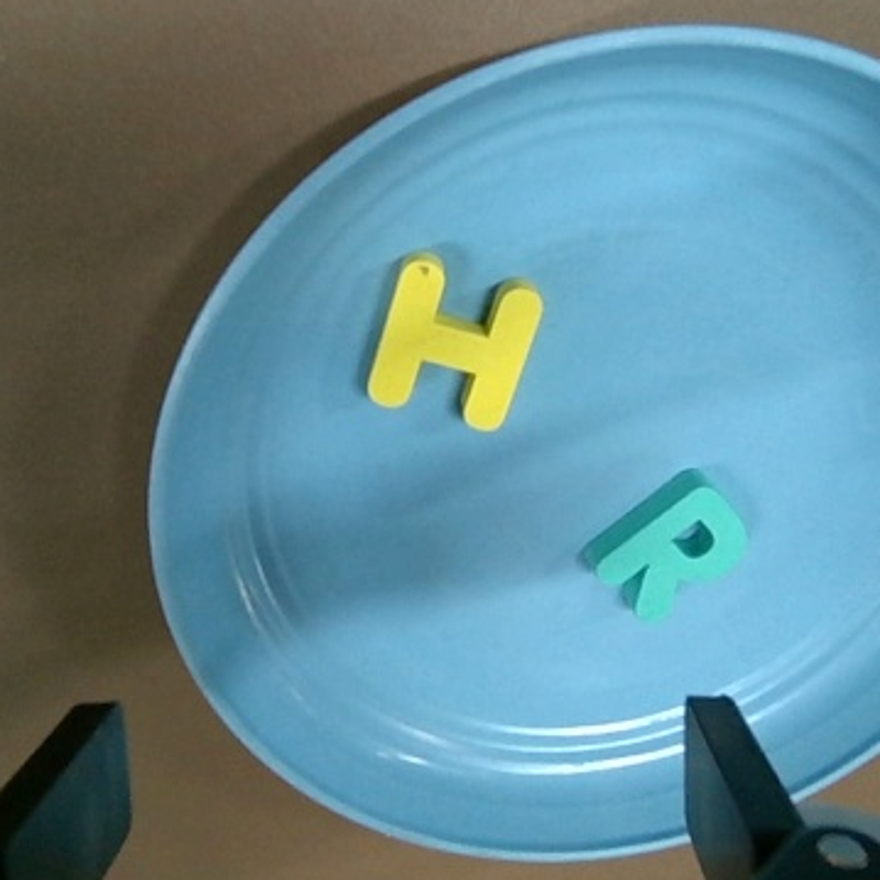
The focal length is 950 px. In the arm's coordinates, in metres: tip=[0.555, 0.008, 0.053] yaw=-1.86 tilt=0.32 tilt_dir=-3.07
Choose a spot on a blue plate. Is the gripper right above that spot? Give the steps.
Blue plate: pixel (856, 241)
Spot straight below the gripper: (390, 537)
Error right in the image ≈ 0.100 m
Error up in the image ≈ 0.064 m
Image right, in the arm's axes = (cos(yaw), sin(yaw)) = (cos(-1.86), sin(-1.86)) = (-0.285, -0.958)
Image up, in the arm's axes = (-sin(yaw), cos(yaw)) = (0.958, -0.285)
Move = error right × image right + error up × image up = 0.100 × (-0.285, -0.958) + 0.064 × (0.958, -0.285) = (0.033, -0.114) m
Goal = tip + move = (0.555, 0.008) + (0.033, -0.114) = (0.588, -0.106) m
Length of the move = √(0.033² + (-0.114)²) = 0.119 m
Lined up (within 0.02 m)? 0.119 ≥ 0.02, so no
